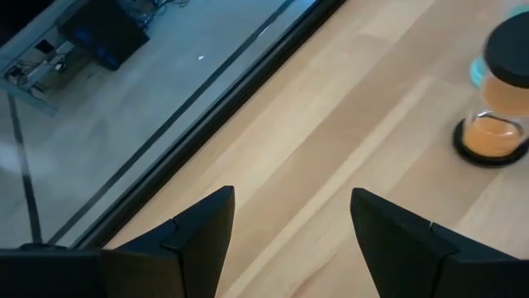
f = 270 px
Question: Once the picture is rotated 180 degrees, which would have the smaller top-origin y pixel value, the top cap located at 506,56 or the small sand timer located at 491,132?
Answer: The small sand timer

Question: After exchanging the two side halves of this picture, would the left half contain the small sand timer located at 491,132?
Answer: Yes

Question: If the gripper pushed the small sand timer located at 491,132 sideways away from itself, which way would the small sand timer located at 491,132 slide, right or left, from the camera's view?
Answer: Right

